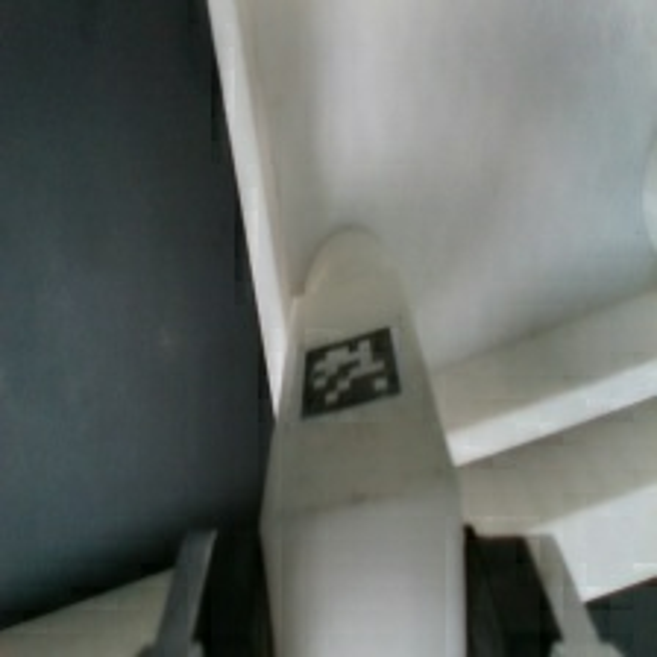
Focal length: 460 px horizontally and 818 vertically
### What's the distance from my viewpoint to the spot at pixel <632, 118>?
I'd estimate 0.147 metres.

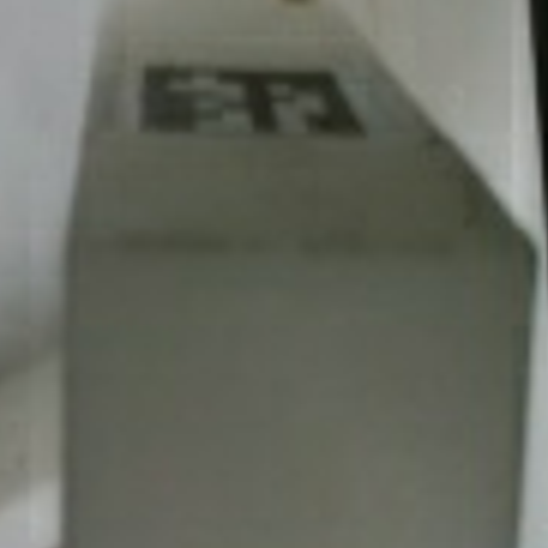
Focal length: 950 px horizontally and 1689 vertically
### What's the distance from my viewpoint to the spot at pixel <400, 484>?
I'd estimate 0.066 metres.

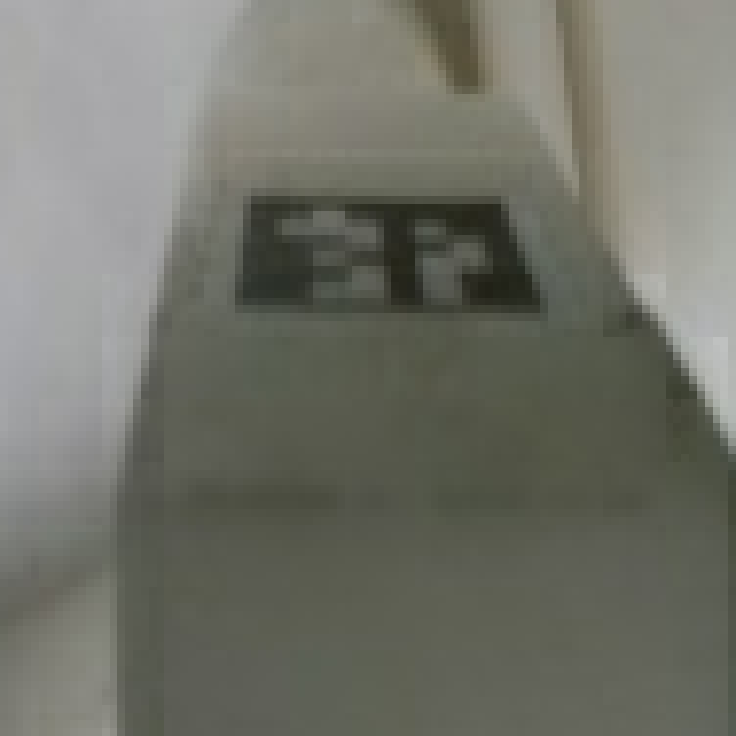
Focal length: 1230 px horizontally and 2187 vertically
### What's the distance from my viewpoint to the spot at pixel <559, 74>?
I'd estimate 0.127 metres.

